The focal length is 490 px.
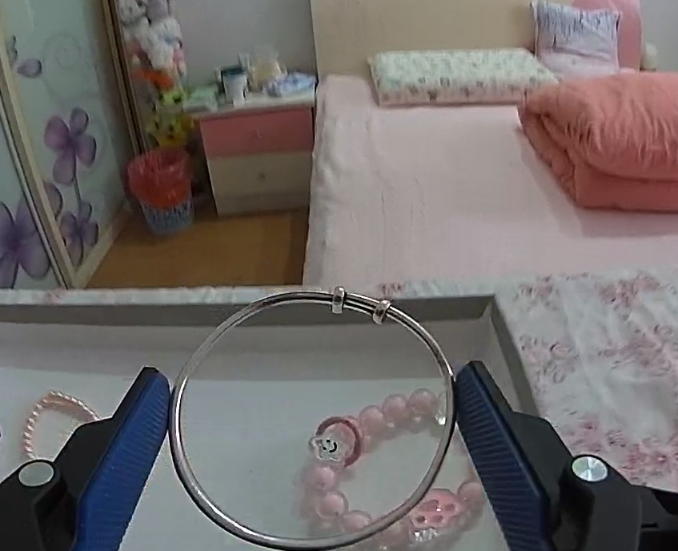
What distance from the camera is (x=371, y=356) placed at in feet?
0.83

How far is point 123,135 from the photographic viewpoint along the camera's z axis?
197.3cm

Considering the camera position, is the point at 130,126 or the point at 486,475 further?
the point at 130,126

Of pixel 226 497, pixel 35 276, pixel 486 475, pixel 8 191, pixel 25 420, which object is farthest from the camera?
pixel 35 276

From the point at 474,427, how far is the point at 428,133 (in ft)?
4.41

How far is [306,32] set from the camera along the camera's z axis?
1.88m

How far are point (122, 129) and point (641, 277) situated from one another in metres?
2.12

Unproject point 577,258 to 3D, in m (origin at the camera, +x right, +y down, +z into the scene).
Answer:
(0.444, -0.027, 0.844)

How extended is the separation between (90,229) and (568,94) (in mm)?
1658

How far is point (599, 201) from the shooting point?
0.96m

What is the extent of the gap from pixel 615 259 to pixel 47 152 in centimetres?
164.0

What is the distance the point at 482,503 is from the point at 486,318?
0.10m

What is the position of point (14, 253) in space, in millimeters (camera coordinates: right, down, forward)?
(-978, -53, 1261)

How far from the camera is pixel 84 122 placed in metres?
1.64

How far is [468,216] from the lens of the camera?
38.71 inches

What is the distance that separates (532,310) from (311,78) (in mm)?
1785

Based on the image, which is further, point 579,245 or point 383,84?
point 383,84

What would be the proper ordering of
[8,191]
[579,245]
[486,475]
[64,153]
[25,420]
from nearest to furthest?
1. [486,475]
2. [25,420]
3. [579,245]
4. [8,191]
5. [64,153]

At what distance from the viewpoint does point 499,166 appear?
3.821 feet

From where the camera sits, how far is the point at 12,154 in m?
1.23

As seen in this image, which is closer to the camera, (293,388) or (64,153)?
(293,388)

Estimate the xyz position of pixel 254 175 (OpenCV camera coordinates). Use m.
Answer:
(-0.324, -0.385, 1.870)

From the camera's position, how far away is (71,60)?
1.51m
